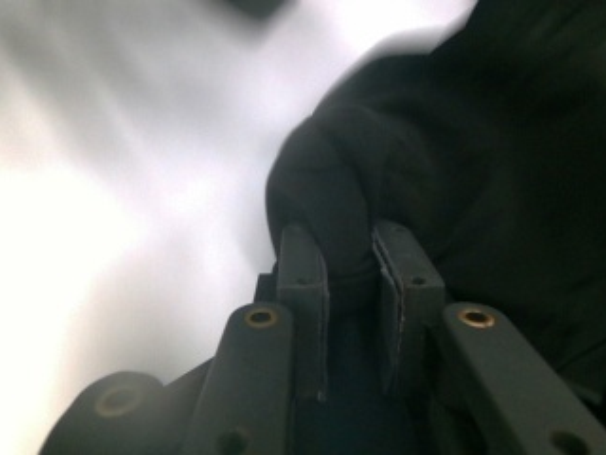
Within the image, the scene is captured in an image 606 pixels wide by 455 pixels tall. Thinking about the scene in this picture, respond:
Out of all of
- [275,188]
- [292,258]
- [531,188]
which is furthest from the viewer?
[531,188]

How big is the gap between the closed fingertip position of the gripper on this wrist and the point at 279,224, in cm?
1.9

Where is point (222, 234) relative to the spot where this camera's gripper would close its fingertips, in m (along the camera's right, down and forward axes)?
(-0.038, -0.004, 0.032)

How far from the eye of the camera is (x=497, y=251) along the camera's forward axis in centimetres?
13.4

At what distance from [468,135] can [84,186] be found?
0.473 feet

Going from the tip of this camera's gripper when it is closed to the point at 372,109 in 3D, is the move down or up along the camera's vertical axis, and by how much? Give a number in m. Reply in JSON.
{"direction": "up", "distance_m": 0.049}

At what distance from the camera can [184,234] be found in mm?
145

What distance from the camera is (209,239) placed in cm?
14.4

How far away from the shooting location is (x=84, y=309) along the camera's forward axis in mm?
137

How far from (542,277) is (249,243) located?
3.82 inches

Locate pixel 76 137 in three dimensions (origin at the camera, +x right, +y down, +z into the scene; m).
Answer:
(-0.090, -0.036, 0.163)

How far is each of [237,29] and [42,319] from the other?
14.3 centimetres

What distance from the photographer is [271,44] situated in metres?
0.183

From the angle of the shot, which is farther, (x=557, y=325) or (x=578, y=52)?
(x=578, y=52)

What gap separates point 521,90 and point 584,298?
0.276 ft

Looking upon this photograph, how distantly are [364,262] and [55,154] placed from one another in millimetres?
133

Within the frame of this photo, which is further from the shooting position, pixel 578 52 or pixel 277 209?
pixel 578 52

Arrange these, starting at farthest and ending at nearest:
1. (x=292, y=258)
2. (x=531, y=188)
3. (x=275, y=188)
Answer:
(x=531, y=188)
(x=275, y=188)
(x=292, y=258)

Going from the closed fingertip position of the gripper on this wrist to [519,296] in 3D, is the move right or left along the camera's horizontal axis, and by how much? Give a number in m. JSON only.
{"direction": "right", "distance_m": 0.058}

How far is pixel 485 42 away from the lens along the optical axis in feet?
0.539

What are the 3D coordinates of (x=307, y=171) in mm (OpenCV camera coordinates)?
(1, -15, 114)

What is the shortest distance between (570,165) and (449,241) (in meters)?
0.057

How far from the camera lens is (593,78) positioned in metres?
0.160

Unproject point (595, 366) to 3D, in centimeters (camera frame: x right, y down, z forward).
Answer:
(8.2, 3.9, 11.4)

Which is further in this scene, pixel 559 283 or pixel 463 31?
pixel 463 31

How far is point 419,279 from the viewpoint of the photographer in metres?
0.077

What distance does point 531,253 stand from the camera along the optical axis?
135 mm
